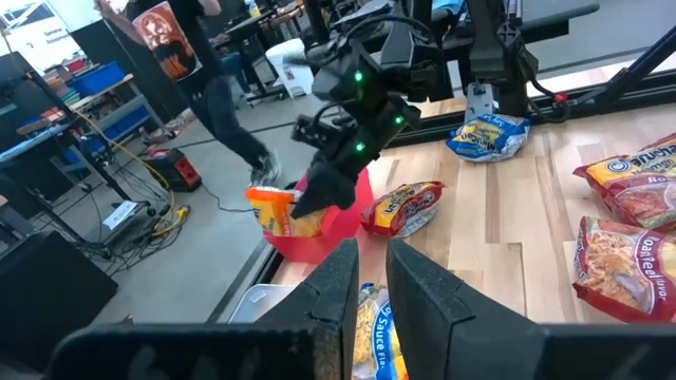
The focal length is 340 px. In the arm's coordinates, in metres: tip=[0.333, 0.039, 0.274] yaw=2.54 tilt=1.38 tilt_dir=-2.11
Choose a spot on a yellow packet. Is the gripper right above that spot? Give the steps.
Yellow packet: pixel (370, 327)
Where the gripper would land: below the picture
Gap right in the picture ~ -0.063 m
Gap up in the picture ~ 0.152 m
Picture right, in the arm's axes = (cos(yaw), sin(yaw)) = (cos(2.54), sin(2.54)) = (-0.824, 0.566)
Picture up, in the arm's axes = (-sin(yaw), cos(yaw)) = (-0.566, -0.824)
Move = gap right * picture right + gap up * picture up = -0.063 * (-0.824, 0.566) + 0.152 * (-0.566, -0.824) = (-0.034, -0.161) m
New position = tip + move = (0.333, 0.039) + (-0.034, -0.161) = (0.299, -0.122) m
Distance to move = sqrt((-0.034)**2 + (-0.161)**2) = 0.165 m
Lined up (within 0.02 m)? 0.165 >= 0.02, so no
